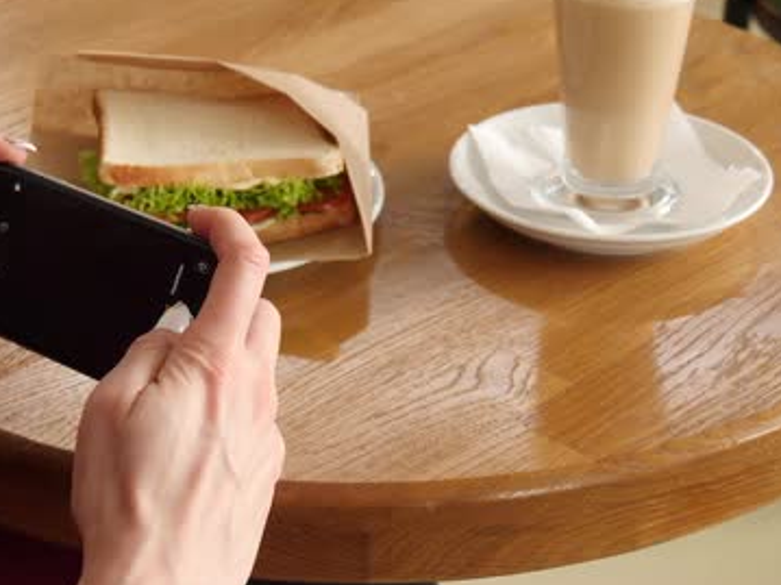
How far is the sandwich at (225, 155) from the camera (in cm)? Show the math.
Endpoints: (93, 173), (349, 183)
Actual size ≈ 12.0 cm
Size in pixels = √((349 - 93)² + (183 - 173)²) = 256 px
Focal length ≈ 2650 px
Depth = focal length · actual size / size in pixels = 2650 · 12.0 / 256 = 124.2 cm
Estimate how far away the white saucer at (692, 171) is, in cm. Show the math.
Endpoints: (447, 171), (773, 187)
Actual size ≈ 15.2 cm
Size in pixels = √((773 - 447)² + (187 - 171)²) = 326 px
Depth = focal length · actual size / size in pixels = 2650 · 15.2 / 326 = 123.6 cm
